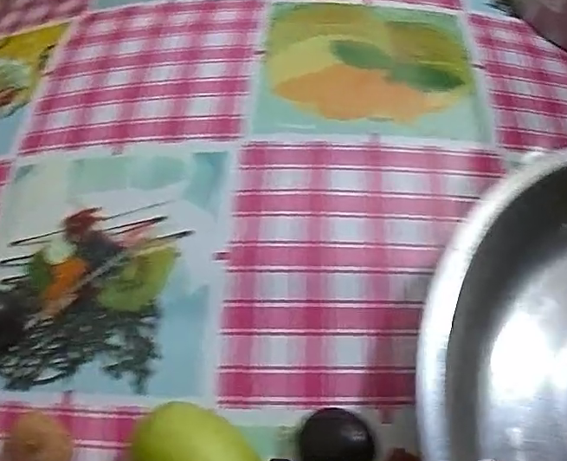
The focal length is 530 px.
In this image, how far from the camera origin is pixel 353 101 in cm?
26.0

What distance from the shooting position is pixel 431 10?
0.31 metres

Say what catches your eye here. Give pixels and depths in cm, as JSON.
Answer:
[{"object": "dark plum", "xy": [338, 445], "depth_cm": 15.6}]

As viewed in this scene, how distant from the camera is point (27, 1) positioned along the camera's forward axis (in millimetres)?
356

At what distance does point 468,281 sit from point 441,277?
0.01 meters

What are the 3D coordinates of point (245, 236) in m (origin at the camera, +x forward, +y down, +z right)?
(0.222, 0.002, -0.016)

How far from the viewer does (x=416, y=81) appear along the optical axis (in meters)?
0.27

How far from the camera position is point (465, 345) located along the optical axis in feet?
0.57

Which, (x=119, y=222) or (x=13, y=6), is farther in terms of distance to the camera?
(x=13, y=6)

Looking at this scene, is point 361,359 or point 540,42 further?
point 540,42

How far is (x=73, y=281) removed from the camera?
0.714 feet

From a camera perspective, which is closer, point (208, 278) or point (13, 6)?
point (208, 278)

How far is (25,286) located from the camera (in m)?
0.22

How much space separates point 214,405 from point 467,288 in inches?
3.95

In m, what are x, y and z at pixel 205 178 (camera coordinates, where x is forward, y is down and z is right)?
(0.241, -0.024, -0.036)

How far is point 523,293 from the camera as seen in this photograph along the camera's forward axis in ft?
0.65

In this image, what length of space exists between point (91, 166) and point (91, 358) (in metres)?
0.10

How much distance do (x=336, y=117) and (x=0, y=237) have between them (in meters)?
0.17
